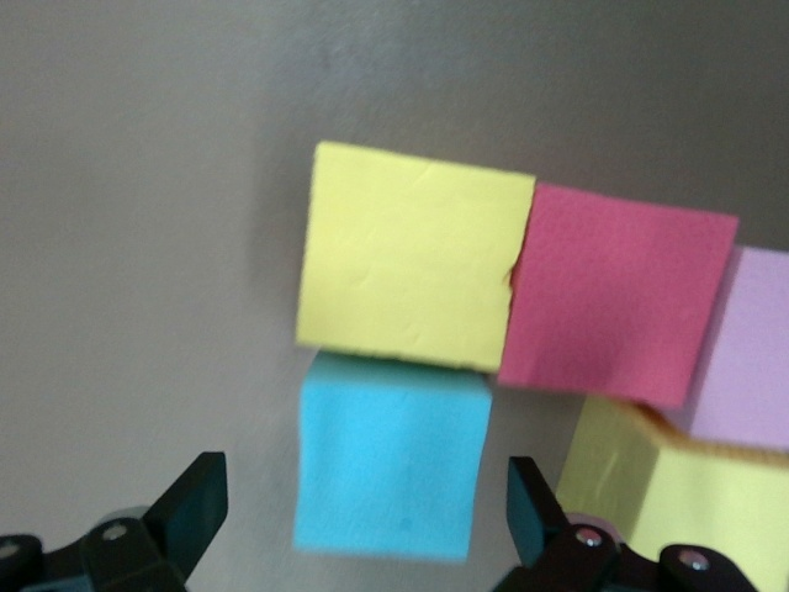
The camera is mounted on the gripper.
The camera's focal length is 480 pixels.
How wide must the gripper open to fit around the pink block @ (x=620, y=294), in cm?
5.9 cm

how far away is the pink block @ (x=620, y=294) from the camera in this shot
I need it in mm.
140 mm

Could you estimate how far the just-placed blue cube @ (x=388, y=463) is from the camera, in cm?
14.8 cm

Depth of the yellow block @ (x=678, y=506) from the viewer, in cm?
15.5 cm

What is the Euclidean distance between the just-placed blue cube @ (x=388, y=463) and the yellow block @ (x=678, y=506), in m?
0.097 m

